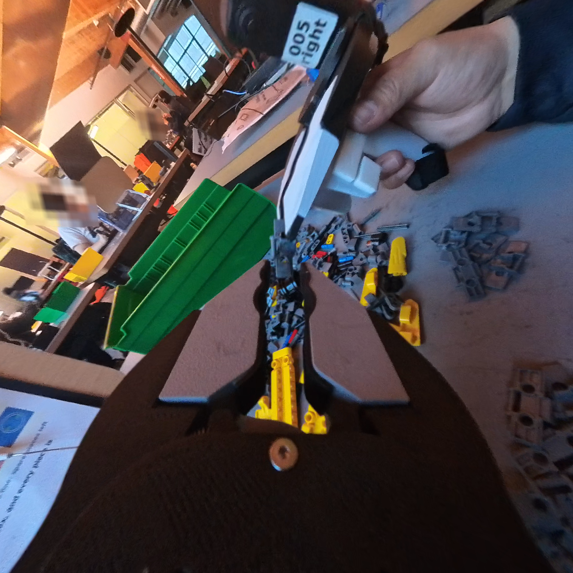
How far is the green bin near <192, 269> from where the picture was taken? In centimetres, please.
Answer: The green bin near <192, 269> sits about 32.7 cm away.
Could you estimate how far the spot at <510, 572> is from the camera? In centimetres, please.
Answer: It's about 3.7 cm away.
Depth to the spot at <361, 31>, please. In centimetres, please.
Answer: 14.1 cm from the camera.
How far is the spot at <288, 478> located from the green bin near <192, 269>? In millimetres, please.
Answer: Close to 314 mm.
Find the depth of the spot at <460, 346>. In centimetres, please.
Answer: Maybe 16.0 cm.
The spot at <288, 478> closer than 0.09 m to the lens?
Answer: yes
